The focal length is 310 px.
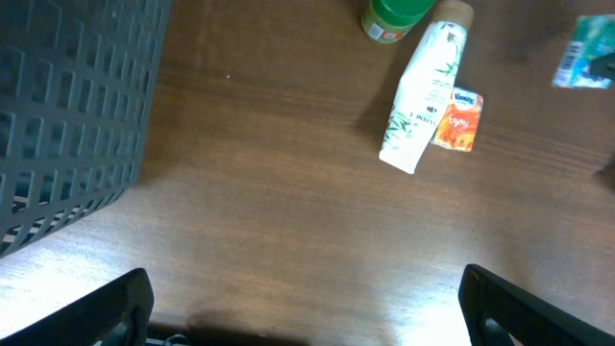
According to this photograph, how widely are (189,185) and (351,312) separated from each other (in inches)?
11.06

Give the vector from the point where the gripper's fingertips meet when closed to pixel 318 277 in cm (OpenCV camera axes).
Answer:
(1.4, 10.8, 33.3)

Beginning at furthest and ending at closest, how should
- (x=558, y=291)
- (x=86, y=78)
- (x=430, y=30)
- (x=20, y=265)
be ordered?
(x=558, y=291), (x=20, y=265), (x=430, y=30), (x=86, y=78)

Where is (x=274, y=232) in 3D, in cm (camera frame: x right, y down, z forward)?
(-4.7, 7.9, 42.3)

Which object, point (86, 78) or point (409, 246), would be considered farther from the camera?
point (409, 246)

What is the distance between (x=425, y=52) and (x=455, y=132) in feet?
0.35

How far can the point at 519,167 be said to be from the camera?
1.418 ft

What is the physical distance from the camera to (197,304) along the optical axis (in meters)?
0.42

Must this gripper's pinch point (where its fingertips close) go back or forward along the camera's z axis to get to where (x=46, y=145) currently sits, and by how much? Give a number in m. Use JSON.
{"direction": "forward", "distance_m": 0.123}

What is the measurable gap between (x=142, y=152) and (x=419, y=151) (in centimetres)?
35.7

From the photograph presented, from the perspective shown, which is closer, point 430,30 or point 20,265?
point 430,30

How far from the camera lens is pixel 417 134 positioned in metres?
0.39

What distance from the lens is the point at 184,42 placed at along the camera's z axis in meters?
0.41

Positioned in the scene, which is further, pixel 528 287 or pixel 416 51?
pixel 528 287

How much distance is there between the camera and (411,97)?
15.39 inches

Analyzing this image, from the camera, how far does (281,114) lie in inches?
16.36

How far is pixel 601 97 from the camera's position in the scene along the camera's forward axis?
0.43m

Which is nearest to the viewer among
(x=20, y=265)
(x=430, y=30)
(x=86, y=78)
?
(x=86, y=78)

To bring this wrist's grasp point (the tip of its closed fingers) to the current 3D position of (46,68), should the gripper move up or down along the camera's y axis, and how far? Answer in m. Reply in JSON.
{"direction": "up", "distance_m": 0.104}

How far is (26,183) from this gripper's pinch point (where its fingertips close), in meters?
0.23

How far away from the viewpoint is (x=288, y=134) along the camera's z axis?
417 millimetres

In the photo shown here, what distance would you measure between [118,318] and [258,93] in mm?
364

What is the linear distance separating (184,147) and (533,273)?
518 mm

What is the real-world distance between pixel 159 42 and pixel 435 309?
1.692 feet

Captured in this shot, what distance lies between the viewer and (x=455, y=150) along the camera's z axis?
0.43m

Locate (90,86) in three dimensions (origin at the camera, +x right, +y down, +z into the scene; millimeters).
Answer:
(-183, -74, 258)

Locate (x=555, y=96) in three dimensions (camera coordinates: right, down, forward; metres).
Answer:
(0.344, -0.108, 0.430)
